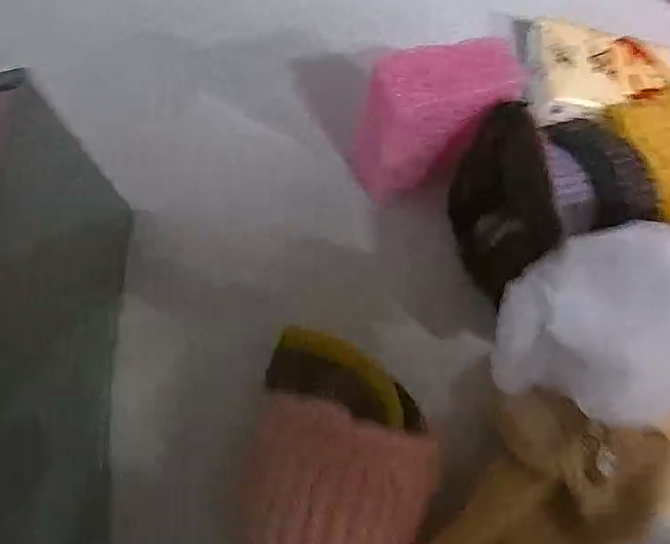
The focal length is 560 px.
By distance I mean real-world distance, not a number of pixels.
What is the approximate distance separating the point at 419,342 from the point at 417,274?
0.026 meters

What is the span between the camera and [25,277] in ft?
0.461

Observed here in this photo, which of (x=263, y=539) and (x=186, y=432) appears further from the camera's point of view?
(x=186, y=432)

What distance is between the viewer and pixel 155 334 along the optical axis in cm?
20.2

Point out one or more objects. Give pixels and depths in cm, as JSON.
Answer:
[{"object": "pink sponge", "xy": [430, 110], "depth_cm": 15.7}, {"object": "white table", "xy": [194, 75], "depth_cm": 23.6}, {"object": "dark roll", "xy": [501, 201], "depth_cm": 16.6}, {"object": "tan cloth", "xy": [530, 500], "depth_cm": 15.5}, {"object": "grey box", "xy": [41, 336], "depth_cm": 14.8}]

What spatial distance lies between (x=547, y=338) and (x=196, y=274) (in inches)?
5.18

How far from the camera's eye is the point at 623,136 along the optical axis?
199 mm

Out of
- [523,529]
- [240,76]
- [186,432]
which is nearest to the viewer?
[523,529]

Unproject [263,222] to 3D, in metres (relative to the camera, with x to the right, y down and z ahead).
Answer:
(-0.027, -0.019, 0.215)

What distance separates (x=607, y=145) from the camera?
0.590 ft

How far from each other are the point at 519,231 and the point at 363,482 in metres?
0.087

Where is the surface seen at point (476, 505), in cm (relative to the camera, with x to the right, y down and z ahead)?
(4.5, 7.2, 15.9)

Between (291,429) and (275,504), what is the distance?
2.2 cm

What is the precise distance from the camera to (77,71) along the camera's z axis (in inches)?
9.43

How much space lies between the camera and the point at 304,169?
22.1 centimetres

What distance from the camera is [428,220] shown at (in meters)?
0.215

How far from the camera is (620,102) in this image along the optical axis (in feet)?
0.686
